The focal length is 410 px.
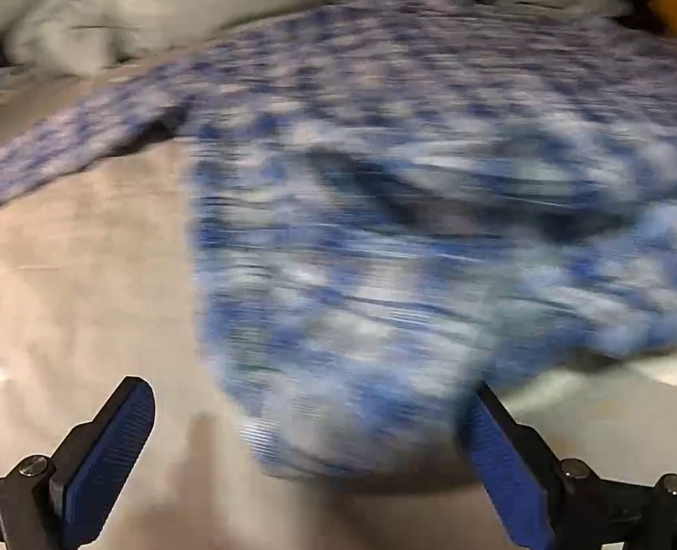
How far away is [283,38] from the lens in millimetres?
458

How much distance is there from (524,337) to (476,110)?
0.211 meters

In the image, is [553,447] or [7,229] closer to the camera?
[553,447]

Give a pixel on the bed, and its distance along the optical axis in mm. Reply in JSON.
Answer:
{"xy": [52, 331], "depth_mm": 170}

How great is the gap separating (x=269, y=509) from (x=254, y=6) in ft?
1.986

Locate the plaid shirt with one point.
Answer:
(434,199)

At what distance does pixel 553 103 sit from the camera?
11.02 inches

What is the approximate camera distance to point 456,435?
4.46 inches

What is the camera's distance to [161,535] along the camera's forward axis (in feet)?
0.352

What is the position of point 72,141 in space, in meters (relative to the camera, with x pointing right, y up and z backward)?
(-0.264, 0.135, -0.326)

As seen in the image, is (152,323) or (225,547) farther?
(152,323)

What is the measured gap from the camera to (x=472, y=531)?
10.6cm

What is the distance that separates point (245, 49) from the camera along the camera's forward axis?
0.450 metres

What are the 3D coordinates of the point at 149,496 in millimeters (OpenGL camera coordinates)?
(-65, -79, -117)

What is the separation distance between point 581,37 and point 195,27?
1.844 ft

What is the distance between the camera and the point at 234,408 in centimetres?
14.1

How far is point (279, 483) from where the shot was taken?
0.400 ft

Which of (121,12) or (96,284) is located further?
(121,12)

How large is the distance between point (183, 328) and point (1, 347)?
0.117 metres
